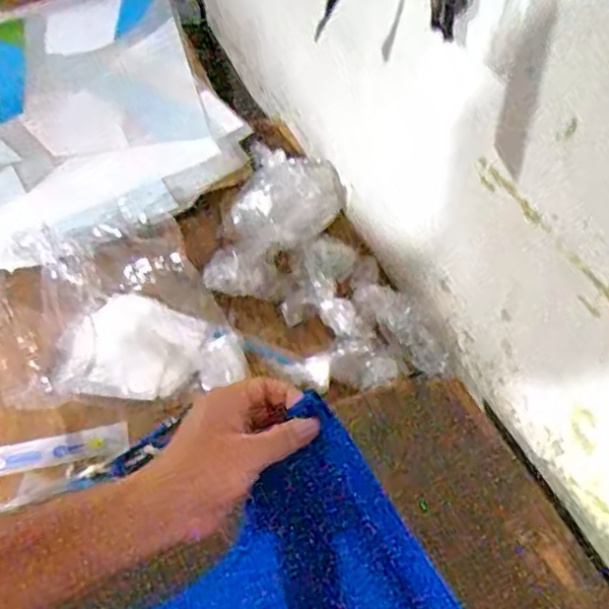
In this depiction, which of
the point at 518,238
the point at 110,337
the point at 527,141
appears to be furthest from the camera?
the point at 110,337

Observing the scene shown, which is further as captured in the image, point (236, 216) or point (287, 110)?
point (287, 110)

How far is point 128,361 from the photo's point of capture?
0.742m

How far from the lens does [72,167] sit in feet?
2.957

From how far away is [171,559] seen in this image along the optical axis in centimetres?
46.5

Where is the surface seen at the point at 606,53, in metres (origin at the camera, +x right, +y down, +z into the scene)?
(0.196, -0.163, 0.442)

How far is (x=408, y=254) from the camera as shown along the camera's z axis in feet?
2.575

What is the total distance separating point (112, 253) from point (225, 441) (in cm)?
39.8

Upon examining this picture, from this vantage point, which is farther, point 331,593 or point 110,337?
point 110,337

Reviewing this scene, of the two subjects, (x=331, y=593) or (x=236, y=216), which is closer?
(x=331, y=593)

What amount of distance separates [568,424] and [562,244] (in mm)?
168

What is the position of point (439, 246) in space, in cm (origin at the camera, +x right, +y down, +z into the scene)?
(14.5, -6.2, 74.1)

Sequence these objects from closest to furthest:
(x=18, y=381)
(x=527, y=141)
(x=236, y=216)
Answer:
(x=527, y=141), (x=18, y=381), (x=236, y=216)

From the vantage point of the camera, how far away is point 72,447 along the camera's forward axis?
0.706 meters

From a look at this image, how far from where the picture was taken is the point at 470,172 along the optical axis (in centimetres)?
63.2

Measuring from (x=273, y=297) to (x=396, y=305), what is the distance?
0.470 ft

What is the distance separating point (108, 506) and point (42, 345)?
360mm

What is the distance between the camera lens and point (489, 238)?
0.639 meters

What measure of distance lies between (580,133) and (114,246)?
0.509m

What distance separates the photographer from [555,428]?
629mm

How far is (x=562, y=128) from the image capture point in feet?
1.620

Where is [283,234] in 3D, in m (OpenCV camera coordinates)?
(-0.024, -0.083, 0.816)

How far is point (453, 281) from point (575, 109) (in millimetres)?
276
